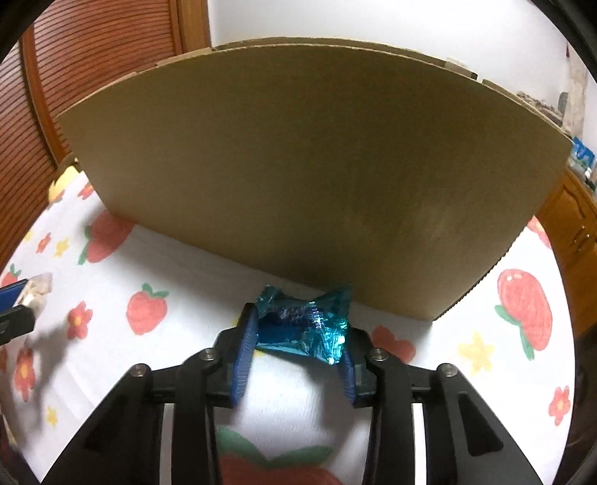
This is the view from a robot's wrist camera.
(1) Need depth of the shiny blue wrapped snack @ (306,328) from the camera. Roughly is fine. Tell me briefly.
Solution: 11 centimeters.
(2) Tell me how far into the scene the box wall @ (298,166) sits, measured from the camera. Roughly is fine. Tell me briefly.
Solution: 7 centimeters or so.
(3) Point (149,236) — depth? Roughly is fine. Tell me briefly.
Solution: 17 centimeters or so.
